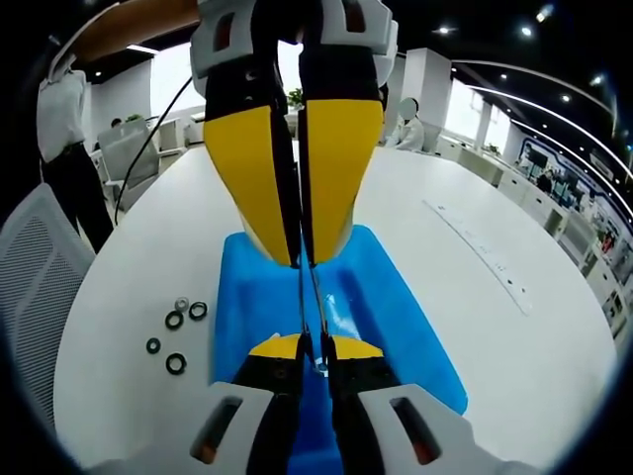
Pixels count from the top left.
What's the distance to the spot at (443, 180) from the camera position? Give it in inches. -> Depth: 20.6 inches.
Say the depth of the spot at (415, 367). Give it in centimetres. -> I'd say 10.5 centimetres.
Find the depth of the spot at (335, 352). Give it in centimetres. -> It's about 8.4 centimetres away.
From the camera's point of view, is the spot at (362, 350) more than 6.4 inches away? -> no
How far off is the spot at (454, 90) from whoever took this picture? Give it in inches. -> About 114.9 inches from the camera.
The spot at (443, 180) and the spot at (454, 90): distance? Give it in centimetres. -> The distance is about 473.5 centimetres.
